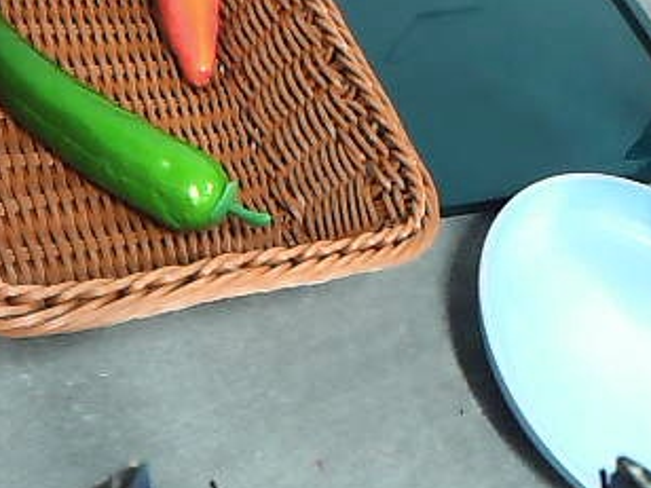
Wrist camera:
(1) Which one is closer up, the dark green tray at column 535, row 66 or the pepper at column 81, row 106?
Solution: That's the pepper.
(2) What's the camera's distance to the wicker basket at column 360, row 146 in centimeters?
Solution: Depth: 39.9 centimetres.
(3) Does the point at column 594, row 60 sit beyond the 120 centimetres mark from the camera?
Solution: No
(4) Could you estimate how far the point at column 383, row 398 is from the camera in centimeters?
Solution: Depth: 38.2 centimetres.
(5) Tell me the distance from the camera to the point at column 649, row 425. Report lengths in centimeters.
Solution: Looks like 42.1 centimetres.
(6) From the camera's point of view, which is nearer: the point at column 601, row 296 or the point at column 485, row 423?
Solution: The point at column 485, row 423 is nearer the lens.
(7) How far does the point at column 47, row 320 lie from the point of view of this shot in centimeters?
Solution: Looks like 28.6 centimetres.
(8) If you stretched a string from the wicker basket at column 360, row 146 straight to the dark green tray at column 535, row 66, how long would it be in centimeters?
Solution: Just about 18.9 centimetres.
